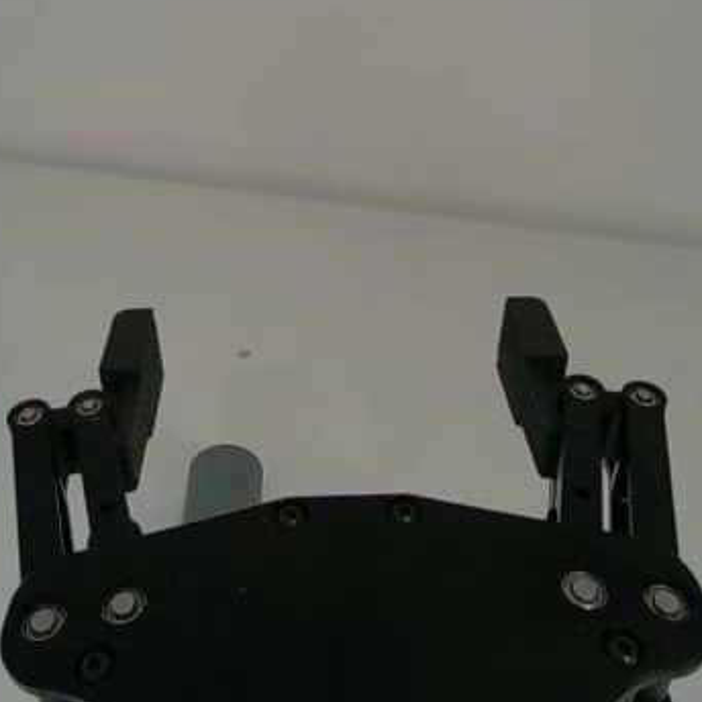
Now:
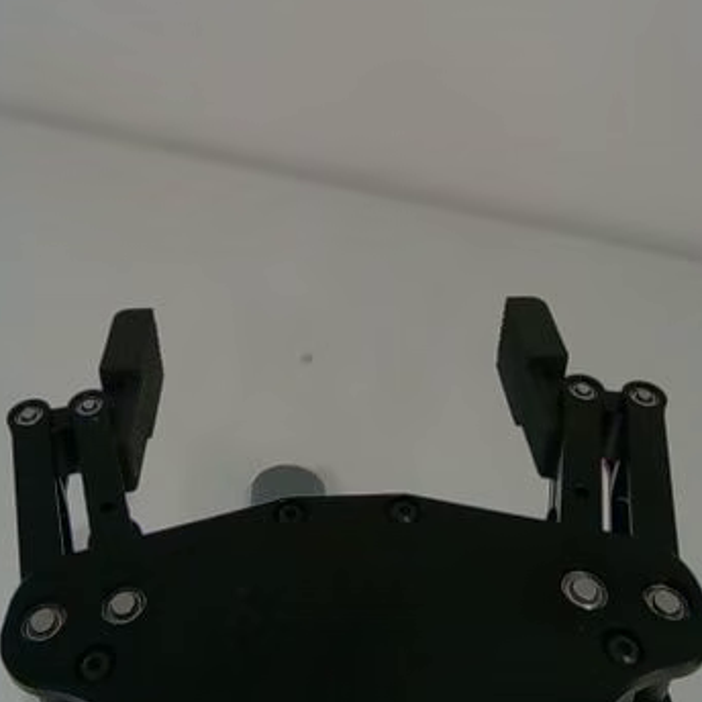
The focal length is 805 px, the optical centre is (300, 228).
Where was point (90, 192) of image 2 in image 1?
[23, 212]
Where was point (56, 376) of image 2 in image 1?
out of view
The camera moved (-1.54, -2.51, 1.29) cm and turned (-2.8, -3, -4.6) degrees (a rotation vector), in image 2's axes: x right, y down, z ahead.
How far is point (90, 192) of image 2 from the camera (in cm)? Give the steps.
Match in image 1: (23, 212)
Lens distortion: small
With the camera's turn undone = (23, 212) rotated by (2.8, 3, 4.6) degrees = (72, 153)
Shift in y = 153 − 192 = -39 px
Pixels from centre = 153 − 228 = -75 px
Depth = (focal length × move down − pixels from centre × move ahead) ÷ shift = (805 × (-2.51) − (-75) × 1.29) ÷ (-39) = (-2020.55 − (-96.75)) ÷ (-39) = -1923.8 ÷ (-39) = 49.3 cm
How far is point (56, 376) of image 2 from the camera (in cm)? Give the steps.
Match in image 1: out of view, so can't triangulate
Estimated depth ≈ 38.1 cm
